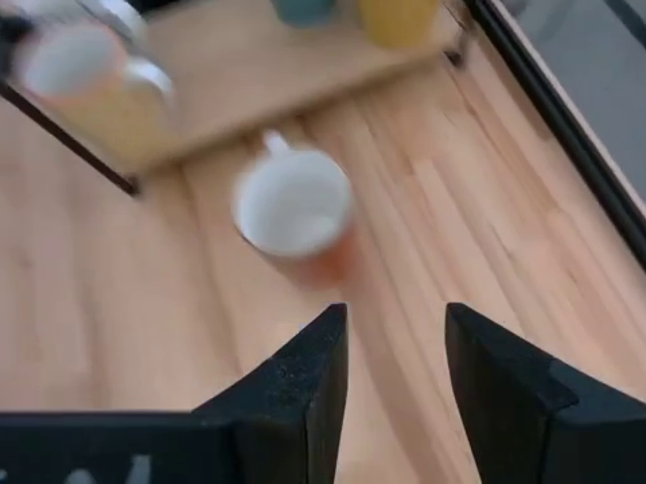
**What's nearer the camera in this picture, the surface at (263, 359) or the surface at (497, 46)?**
the surface at (263, 359)

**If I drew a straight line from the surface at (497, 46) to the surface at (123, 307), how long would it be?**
roughly 50.5 centimeters

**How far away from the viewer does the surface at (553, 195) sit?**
roughly 43.1 centimeters

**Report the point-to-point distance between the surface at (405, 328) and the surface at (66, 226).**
roughly 38.1 centimeters

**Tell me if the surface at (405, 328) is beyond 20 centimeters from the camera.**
yes

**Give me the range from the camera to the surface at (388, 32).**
roughly 45.0 centimeters

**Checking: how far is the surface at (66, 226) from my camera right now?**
roughly 50.1 centimeters

